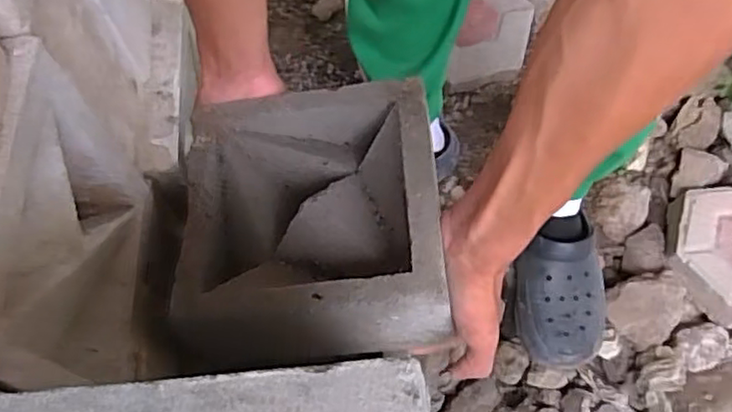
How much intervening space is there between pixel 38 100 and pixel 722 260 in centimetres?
84.8

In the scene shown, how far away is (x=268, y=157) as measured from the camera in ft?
1.81

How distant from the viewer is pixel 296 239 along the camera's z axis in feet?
1.68

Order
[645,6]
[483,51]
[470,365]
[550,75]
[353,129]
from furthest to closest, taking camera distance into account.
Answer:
[483,51] > [353,129] > [470,365] > [550,75] > [645,6]

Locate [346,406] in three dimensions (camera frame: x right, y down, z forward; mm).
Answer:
(-5, 48, 157)

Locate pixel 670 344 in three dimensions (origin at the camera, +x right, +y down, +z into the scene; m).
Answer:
(0.404, 0.184, 0.864)

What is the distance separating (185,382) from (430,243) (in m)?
0.31

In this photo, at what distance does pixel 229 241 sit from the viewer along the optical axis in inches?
20.92

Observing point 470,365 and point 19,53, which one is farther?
point 470,365

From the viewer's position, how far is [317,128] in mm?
560

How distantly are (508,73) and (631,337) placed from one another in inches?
18.00

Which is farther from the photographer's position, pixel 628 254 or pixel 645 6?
pixel 628 254

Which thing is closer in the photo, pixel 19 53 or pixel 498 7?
pixel 19 53

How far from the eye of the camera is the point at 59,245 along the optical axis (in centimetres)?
41.4

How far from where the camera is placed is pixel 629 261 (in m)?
0.92

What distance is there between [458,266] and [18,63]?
302 mm

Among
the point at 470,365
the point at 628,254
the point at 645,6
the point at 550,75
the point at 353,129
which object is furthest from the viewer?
the point at 628,254

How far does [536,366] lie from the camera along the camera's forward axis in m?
0.84

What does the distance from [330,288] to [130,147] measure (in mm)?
224

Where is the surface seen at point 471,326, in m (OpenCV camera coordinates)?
(0.074, 0.084, 0.453)

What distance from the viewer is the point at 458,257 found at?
1.486 ft

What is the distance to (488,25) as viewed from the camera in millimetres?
1039

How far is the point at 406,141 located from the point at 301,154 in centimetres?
9.8
